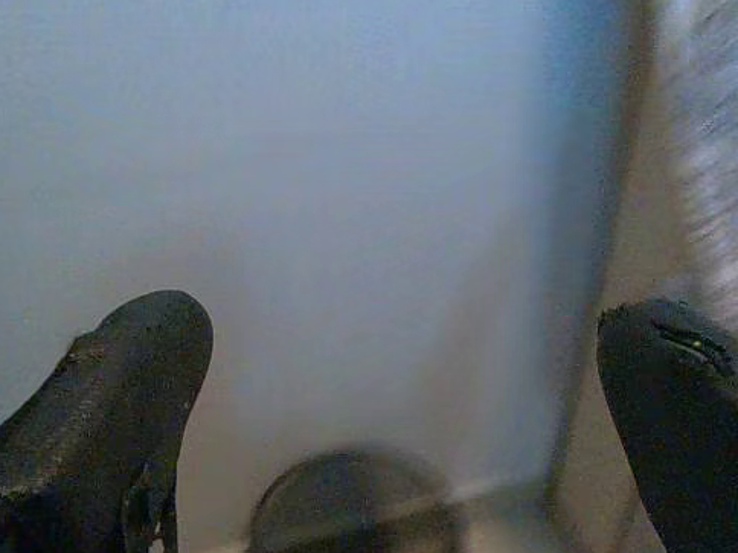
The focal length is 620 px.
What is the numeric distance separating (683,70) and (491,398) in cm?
49.3

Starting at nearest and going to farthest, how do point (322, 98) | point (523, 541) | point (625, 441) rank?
point (625, 441), point (322, 98), point (523, 541)

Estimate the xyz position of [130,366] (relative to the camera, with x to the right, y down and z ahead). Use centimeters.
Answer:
(-2.8, 1.1, 7.2)

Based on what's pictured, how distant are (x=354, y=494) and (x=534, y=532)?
295 mm

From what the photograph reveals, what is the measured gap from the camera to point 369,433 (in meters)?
0.82

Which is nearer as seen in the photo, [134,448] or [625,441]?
[134,448]

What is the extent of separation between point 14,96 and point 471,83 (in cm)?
39.8

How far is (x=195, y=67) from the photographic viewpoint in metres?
0.52

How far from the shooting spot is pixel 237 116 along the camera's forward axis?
21.55 inches

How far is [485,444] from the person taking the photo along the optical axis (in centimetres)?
87.9

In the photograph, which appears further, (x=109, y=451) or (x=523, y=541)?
(x=523, y=541)

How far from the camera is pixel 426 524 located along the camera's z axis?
85.5cm

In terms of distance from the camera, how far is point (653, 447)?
3.32 inches

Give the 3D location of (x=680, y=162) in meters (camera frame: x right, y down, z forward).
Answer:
(0.247, -0.091, 0.498)

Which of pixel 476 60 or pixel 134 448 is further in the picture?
pixel 476 60

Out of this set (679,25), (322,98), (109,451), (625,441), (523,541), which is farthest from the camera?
(523,541)

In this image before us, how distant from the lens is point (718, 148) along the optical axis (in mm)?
483

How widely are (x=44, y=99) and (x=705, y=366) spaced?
0.54 meters

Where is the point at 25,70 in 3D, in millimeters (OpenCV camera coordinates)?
(-272, -163, 482)

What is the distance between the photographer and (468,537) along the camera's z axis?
939 mm

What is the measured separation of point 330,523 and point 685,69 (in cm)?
69.3

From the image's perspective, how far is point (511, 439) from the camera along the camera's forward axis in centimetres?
88.8

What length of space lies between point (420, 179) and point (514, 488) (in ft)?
1.77
